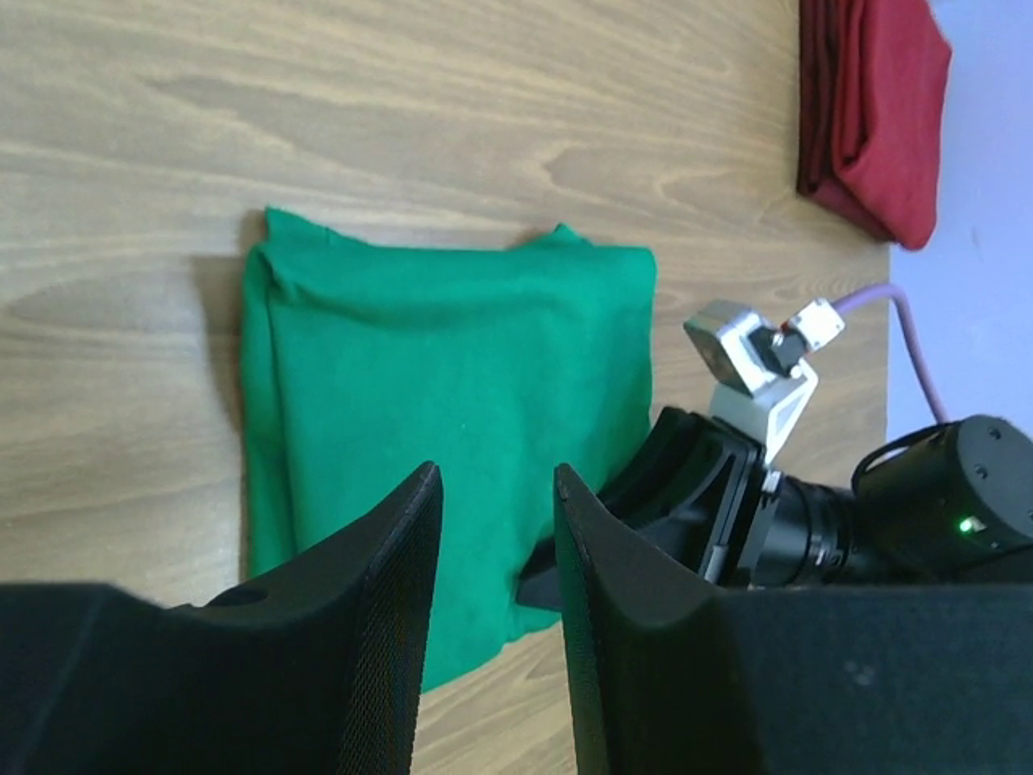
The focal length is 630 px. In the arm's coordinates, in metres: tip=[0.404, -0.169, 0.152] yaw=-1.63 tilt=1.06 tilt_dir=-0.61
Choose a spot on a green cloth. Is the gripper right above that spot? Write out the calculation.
Green cloth: pixel (493, 364)
Going straight down, the gripper lands at: (281, 437)
Offset right in the picture ≈ 0.102 m
Offset up in the picture ≈ 0.028 m
Picture right, in the arm's axes = (cos(yaw), sin(yaw)) = (cos(-1.63), sin(-1.63)) = (-0.059, -0.998)
Picture up, in the arm's axes = (-sin(yaw), cos(yaw)) = (0.998, -0.059)
Move = offset right × picture right + offset up × picture up = 0.102 × (-0.059, -0.998) + 0.028 × (0.998, -0.059) = (0.022, -0.103) m
Target = tip + move = (0.404, -0.169) + (0.022, -0.103) = (0.426, -0.272) m
Length of the move = √(0.022² + (-0.103)²) = 0.105 m
Lined up (within 0.02 m)? 0.105 ≥ 0.02, so no
